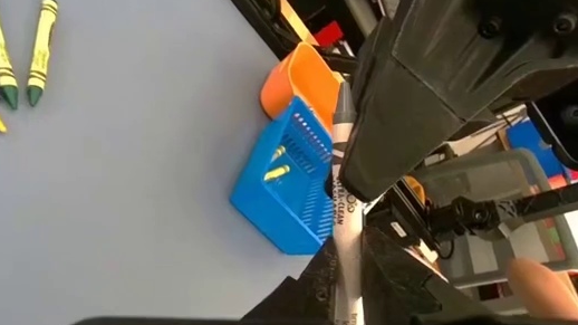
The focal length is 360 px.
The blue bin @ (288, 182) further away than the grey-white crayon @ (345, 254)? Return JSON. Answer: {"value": true}
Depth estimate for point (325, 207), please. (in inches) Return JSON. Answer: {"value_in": 15.9}
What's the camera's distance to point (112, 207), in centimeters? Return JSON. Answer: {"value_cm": 25.1}
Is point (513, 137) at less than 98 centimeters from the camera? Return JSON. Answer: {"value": false}
